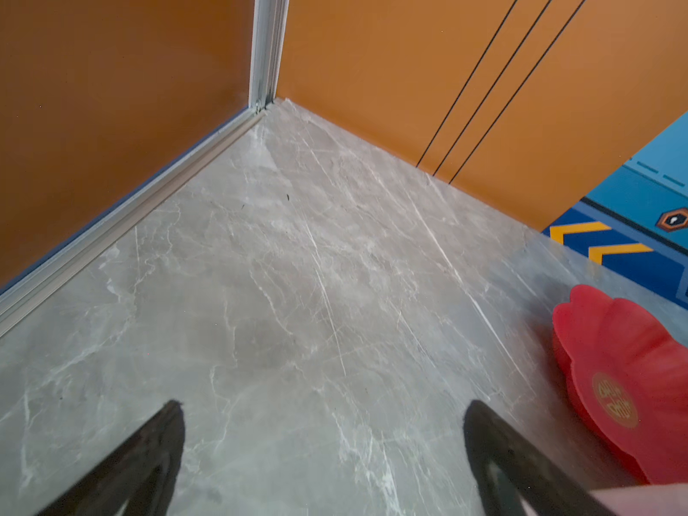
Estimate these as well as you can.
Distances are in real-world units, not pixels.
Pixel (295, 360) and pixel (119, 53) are 33.6cm apart.
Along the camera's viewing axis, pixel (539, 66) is 44.0cm out.
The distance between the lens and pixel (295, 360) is 28.7cm.
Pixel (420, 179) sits 54.5cm from the camera.
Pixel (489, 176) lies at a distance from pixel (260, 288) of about 47.8cm.
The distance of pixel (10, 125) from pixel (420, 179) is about 52.6cm.
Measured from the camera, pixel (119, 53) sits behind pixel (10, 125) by 6.0cm.
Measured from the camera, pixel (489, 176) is 56.5cm away.
